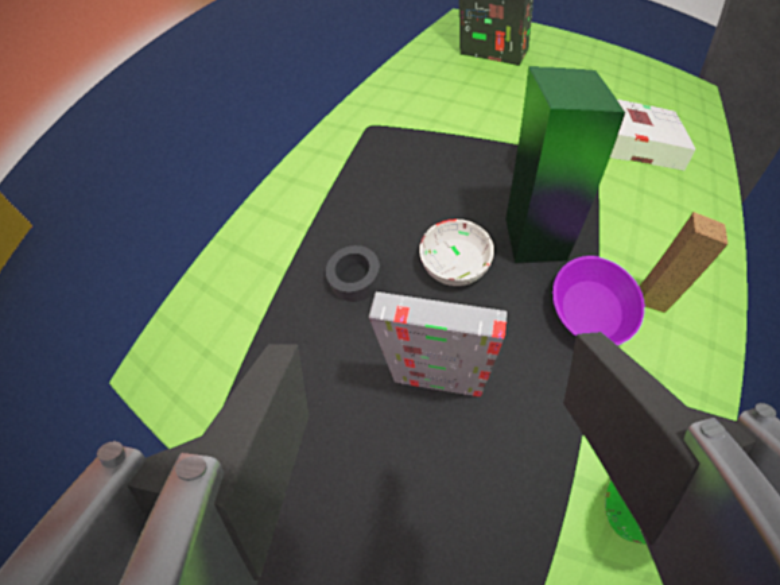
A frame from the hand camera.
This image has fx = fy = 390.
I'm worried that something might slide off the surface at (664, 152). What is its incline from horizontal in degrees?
90
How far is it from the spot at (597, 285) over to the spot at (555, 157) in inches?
5.8
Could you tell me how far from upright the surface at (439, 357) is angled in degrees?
0
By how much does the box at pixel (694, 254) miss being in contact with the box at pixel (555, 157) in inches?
3.0
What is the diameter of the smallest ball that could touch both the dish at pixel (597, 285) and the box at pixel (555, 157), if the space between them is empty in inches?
0.5
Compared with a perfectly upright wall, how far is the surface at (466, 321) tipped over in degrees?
90
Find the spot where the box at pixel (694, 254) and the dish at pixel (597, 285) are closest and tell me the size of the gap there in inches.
0.2
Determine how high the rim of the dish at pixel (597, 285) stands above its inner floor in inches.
0.8
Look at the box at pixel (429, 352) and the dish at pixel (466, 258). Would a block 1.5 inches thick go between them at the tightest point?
Yes.
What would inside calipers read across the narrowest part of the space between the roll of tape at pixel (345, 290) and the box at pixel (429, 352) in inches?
2.7
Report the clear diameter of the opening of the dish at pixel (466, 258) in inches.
2.4
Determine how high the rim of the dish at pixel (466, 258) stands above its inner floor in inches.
0.8
